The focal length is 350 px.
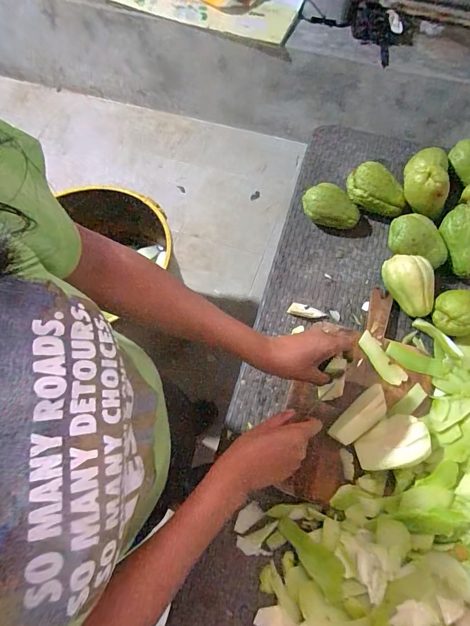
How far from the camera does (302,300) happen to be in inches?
26.76

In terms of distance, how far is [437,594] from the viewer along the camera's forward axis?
414 millimetres

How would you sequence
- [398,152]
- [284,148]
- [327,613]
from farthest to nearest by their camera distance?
[284,148], [398,152], [327,613]

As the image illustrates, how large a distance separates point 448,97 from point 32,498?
178.3 cm

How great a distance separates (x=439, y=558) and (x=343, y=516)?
0.435ft

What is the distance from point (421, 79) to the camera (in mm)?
1294

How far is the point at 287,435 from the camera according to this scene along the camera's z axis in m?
0.415

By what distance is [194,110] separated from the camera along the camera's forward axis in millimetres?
1731

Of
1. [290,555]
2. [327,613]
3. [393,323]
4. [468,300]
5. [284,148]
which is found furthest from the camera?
[284,148]

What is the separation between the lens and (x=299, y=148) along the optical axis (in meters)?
1.695

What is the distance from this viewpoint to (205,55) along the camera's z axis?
1511mm

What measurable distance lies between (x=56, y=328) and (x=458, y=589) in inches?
21.00

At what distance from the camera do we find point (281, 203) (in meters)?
1.631

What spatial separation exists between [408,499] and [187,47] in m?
1.780

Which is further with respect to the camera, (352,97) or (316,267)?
(352,97)

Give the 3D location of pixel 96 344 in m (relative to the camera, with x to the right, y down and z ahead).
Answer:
(-0.087, 0.020, 0.245)

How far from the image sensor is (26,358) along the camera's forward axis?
0.701 feet

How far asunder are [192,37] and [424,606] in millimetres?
1882

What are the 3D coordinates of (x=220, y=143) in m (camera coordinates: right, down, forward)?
(-0.043, -0.808, 1.690)

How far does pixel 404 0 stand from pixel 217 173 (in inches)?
43.48

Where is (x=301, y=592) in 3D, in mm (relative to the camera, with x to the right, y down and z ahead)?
(99, 388, 478)

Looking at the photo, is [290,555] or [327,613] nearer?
[327,613]

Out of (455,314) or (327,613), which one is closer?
(327,613)
